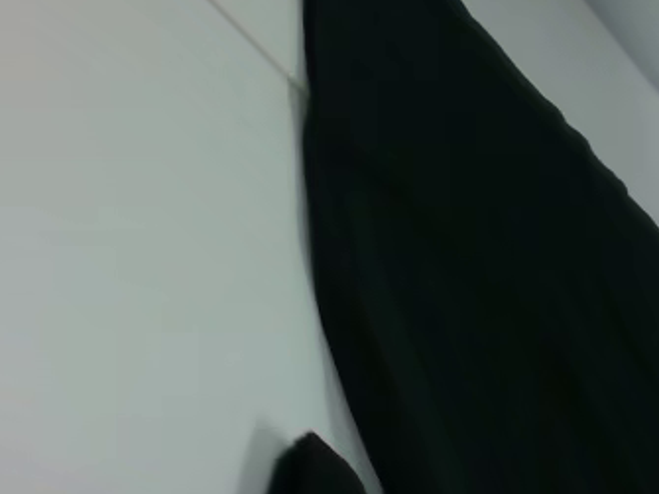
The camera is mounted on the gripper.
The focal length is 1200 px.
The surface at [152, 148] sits 32.4 cm from the camera.
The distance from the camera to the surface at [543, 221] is 57.6 cm.
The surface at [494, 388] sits 42.0 cm from the camera.
